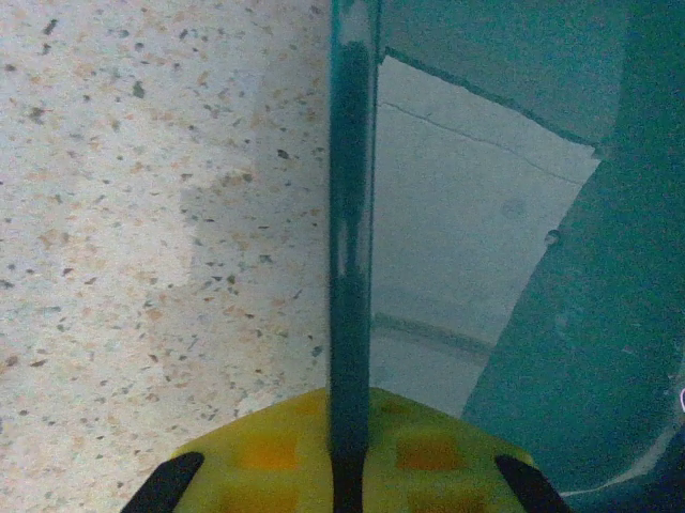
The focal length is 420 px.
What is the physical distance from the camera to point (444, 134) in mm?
119

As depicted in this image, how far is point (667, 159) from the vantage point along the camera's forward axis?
130mm

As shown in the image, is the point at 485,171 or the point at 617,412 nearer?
the point at 485,171

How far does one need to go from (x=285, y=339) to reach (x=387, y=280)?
4.0 cm

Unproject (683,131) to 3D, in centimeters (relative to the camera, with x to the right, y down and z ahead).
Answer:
(11.4, -4.2, 13.8)

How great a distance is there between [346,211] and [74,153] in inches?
3.86

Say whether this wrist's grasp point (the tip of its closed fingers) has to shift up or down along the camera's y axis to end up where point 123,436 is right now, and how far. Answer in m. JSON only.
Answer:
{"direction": "down", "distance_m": 0.022}

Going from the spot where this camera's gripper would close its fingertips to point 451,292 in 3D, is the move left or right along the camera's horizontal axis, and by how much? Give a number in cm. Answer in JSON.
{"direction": "right", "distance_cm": 3.2}

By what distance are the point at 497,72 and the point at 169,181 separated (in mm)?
99

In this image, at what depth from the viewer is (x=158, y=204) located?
0.12 metres

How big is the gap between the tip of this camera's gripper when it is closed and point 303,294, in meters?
0.05

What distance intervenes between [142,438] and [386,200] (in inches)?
4.14

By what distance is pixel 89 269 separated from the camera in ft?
0.39

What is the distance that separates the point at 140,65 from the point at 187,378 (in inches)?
3.71

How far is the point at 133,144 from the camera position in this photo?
0.392 feet

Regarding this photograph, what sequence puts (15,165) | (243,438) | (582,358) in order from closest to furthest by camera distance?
(243,438), (15,165), (582,358)

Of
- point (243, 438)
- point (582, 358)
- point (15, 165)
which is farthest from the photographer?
point (582, 358)

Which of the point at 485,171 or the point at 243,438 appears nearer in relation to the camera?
the point at 243,438

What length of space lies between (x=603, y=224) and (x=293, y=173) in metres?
0.10

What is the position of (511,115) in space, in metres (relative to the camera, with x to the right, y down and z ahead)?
(0.048, -0.040, 0.119)

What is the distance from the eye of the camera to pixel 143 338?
126 mm

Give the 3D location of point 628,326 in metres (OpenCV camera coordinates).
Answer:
(0.098, 0.024, 0.141)

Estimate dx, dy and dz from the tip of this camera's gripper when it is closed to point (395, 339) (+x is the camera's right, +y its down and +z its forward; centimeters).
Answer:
(1.5, -0.8, 3.7)

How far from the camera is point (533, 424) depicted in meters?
0.14

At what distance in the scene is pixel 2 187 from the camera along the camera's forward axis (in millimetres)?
113

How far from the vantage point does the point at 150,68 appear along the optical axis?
119 mm

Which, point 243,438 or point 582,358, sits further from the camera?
point 582,358
